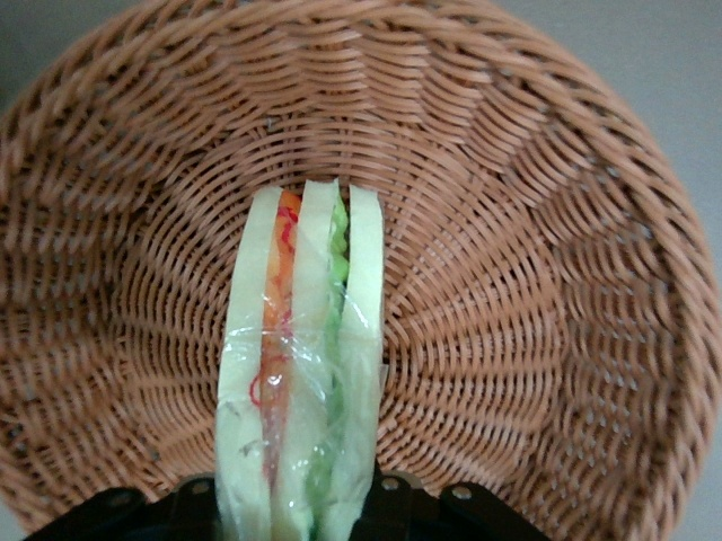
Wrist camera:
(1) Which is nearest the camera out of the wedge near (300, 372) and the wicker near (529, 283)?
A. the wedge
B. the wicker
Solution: A. the wedge
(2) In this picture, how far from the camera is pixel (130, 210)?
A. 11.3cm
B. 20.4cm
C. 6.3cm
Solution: B. 20.4cm
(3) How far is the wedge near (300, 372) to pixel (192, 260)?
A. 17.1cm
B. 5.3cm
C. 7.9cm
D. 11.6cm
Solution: D. 11.6cm
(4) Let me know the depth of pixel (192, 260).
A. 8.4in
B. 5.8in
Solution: A. 8.4in
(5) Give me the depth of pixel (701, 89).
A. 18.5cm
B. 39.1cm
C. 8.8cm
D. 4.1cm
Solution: A. 18.5cm
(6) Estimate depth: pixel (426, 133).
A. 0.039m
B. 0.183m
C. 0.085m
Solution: B. 0.183m
